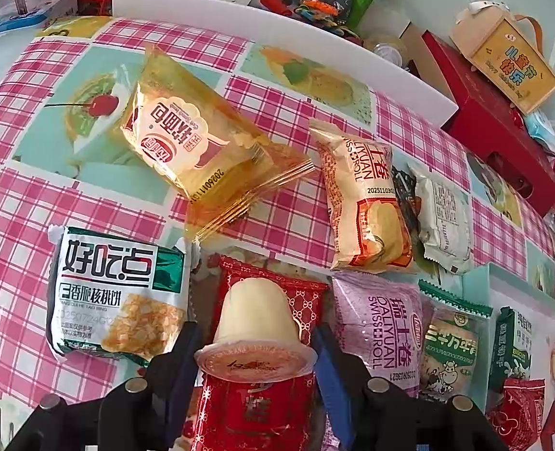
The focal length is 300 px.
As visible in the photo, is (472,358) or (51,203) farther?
(472,358)

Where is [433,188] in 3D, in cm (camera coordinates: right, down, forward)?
(12.2, -3.1, 20.7)

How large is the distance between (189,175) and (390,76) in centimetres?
25.4

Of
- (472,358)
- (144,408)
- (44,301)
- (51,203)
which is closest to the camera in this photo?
(144,408)

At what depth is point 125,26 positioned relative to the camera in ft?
0.622

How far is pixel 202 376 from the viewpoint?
0.394ft

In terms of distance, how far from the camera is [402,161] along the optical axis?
0.755ft

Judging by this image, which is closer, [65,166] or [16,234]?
[16,234]

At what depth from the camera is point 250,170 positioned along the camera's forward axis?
13.1 centimetres

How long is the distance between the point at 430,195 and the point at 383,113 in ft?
0.296

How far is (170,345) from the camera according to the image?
0.106 meters

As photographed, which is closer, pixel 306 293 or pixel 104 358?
pixel 104 358

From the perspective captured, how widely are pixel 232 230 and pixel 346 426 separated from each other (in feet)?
0.395

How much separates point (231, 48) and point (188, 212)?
15.5cm

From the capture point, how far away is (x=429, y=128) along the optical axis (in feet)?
0.876

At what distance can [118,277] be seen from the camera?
10.8 cm

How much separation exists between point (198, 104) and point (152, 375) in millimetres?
112

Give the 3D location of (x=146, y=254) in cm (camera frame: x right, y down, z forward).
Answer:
(-5.5, 1.1, 11.4)

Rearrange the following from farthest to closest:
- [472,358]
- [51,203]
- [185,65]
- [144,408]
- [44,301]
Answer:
[185,65], [472,358], [51,203], [44,301], [144,408]

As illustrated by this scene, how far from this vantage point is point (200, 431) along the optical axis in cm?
10.7

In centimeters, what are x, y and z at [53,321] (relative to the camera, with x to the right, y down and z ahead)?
(-9.3, 3.8, 9.2)

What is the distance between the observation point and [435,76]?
339 mm

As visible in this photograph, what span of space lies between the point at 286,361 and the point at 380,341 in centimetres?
5.4
